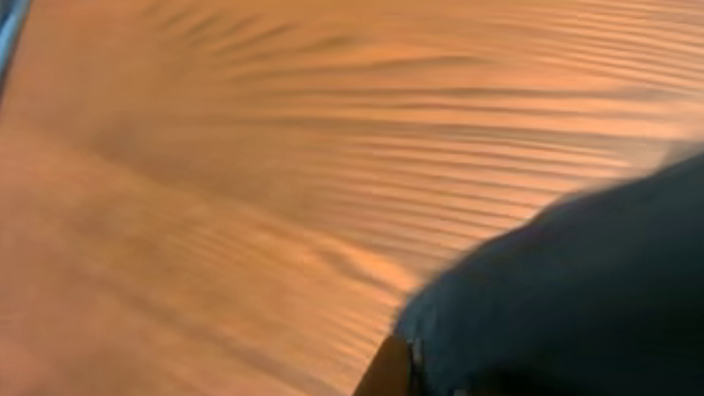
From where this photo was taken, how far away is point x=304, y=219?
Roughly 41.2 centimeters.
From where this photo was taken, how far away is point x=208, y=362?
Roughly 42.7 centimeters.
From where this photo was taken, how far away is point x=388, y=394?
Roughly 7.8 centimeters.
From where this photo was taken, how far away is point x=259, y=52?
Roughly 45.5 centimeters.
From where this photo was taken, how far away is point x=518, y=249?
Roughly 34.2 centimeters.
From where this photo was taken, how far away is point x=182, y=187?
Roughly 46.5 centimeters.
